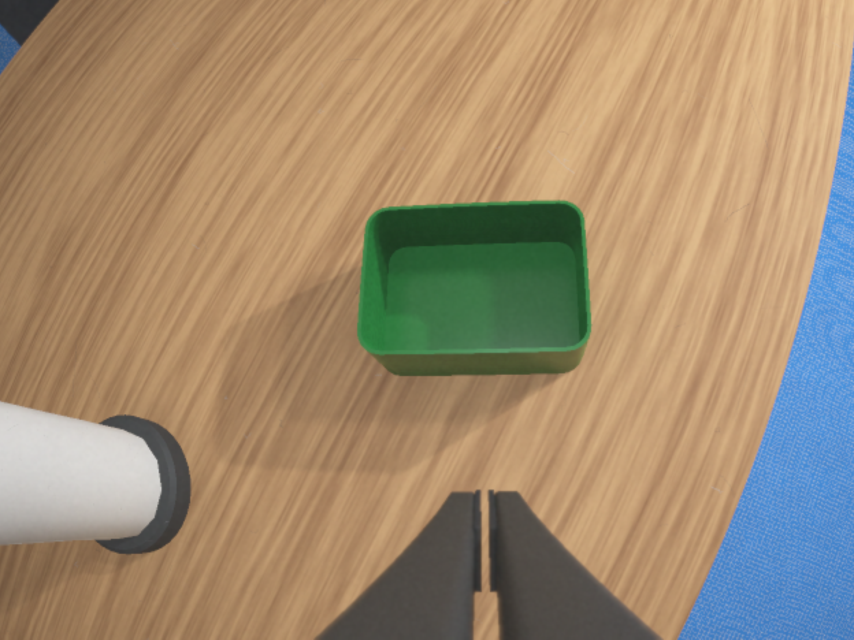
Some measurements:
pointing line of jaws within 5 cm of the bin @ (475, 289)
Return a boolean. Answer: False
pointing line of jaws within 5 cm of the point at (309, 543)
Return a boolean. Answer: False
How far ahead of the fingertips, along the approach axis, is the point at (136, 387)? Answer: 20.1 cm
